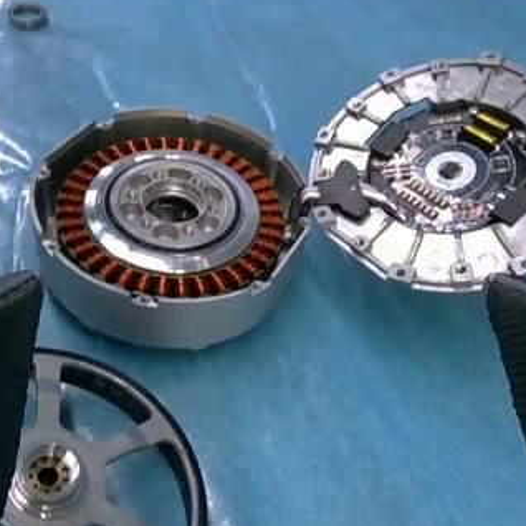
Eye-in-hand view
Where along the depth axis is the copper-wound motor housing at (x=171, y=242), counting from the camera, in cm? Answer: ~20.3 cm
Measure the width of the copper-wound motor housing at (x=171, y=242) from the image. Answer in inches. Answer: ~3.5 in
